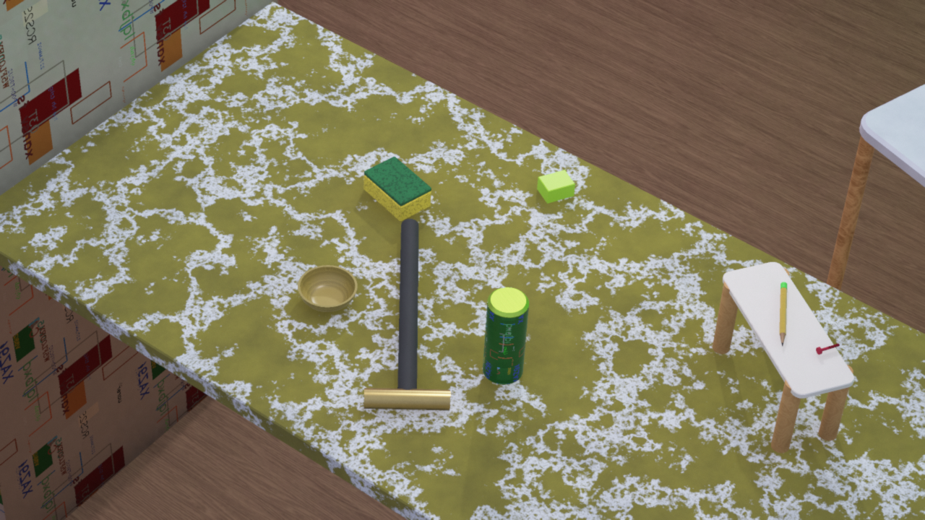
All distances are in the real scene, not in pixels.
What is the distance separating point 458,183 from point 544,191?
12.6 cm

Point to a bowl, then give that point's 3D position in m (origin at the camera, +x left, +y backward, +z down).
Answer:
(327, 288), at (0.183, -2.757, 0.039)

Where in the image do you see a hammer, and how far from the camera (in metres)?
[407, 339], 2.665 metres

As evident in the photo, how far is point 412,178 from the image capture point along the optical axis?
113.24 inches

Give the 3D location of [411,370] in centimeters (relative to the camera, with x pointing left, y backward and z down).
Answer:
(6.6, -262.7, 14.3)

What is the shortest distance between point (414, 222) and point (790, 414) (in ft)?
2.01

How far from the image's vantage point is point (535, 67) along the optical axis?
4.33 m

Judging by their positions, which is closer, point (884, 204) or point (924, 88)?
point (924, 88)

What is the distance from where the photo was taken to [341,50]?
313.4 centimetres

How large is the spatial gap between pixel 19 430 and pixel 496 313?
3.215 feet

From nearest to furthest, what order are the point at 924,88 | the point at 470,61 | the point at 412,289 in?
1. the point at 412,289
2. the point at 924,88
3. the point at 470,61

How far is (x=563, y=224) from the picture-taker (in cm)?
287.4

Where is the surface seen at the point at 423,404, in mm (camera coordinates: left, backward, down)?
(50, -2596, 185)

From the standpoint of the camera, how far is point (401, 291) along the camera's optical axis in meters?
2.74

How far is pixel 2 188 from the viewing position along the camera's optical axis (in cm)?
286.7

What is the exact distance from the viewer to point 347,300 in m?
2.71

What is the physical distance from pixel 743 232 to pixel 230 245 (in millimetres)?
1458

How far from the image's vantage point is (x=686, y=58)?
4369 millimetres

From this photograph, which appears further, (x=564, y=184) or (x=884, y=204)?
(x=884, y=204)
